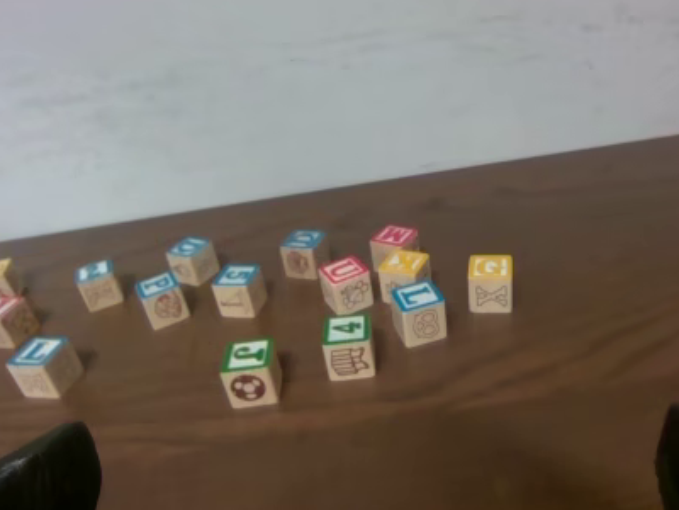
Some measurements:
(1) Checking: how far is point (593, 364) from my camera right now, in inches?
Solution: 13.0 inches
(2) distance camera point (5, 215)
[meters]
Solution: 0.624 meters
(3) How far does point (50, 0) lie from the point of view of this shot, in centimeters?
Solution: 52.6 centimeters
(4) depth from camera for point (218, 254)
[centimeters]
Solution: 53.4 centimeters
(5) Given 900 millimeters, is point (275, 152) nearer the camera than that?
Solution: yes
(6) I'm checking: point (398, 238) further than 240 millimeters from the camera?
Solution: yes
